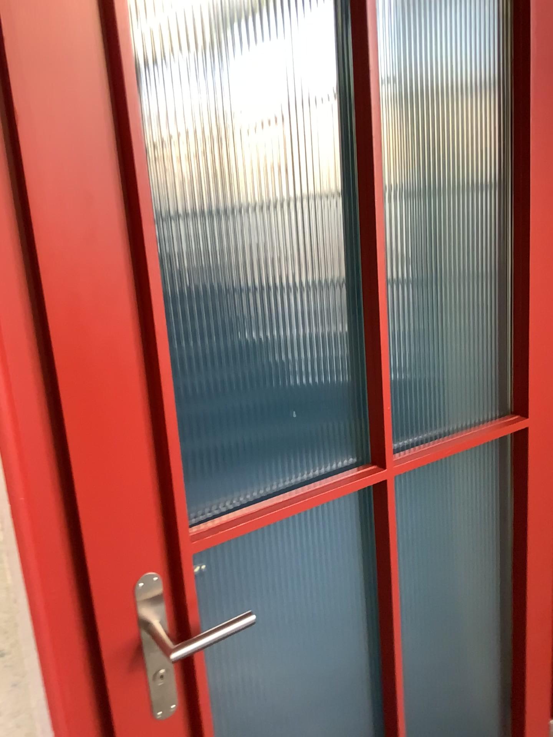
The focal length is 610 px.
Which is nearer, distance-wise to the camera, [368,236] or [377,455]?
[368,236]

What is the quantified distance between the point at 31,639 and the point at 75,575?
110 millimetres

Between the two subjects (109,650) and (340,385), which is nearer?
(109,650)

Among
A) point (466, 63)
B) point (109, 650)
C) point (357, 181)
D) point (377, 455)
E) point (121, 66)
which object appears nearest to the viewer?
point (121, 66)

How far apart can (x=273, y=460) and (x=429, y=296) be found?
162 cm

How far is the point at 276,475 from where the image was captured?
2.99m

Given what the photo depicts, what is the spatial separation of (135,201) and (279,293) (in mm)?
2804

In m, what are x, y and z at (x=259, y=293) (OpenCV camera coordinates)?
(-0.11, -0.42, 3.54)

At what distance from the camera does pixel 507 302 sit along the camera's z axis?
1.23 m

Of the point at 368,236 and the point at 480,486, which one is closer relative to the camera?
the point at 368,236

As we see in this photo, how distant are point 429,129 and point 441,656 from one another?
57.2 inches

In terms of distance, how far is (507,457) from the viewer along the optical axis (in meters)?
1.31

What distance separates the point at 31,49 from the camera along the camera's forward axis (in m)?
0.68

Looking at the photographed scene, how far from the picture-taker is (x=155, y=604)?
34.1 inches

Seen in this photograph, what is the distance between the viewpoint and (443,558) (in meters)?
1.70

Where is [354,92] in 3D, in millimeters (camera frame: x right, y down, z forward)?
(117, -419, 936)

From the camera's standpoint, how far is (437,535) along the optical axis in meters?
1.67

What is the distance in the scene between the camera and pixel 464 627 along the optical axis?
1736mm

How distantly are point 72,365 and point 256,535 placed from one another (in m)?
0.40

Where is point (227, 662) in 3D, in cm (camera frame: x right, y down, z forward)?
(-8, 48, 99)

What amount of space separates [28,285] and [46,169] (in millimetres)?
135

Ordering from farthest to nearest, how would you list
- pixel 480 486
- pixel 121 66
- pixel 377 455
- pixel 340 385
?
pixel 340 385
pixel 480 486
pixel 377 455
pixel 121 66

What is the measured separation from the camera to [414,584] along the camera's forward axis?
1.71m
